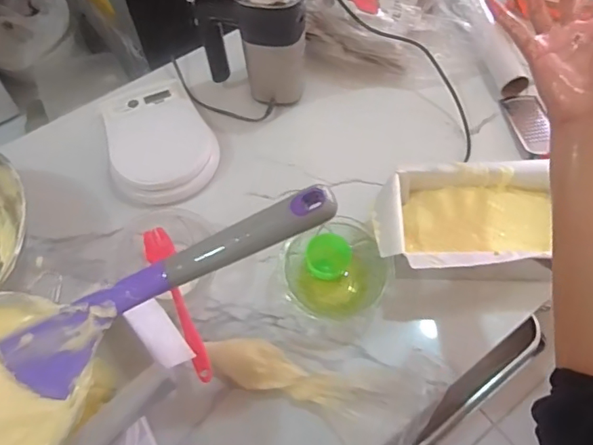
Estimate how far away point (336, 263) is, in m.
0.54
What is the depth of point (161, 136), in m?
0.67
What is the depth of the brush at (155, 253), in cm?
53.7
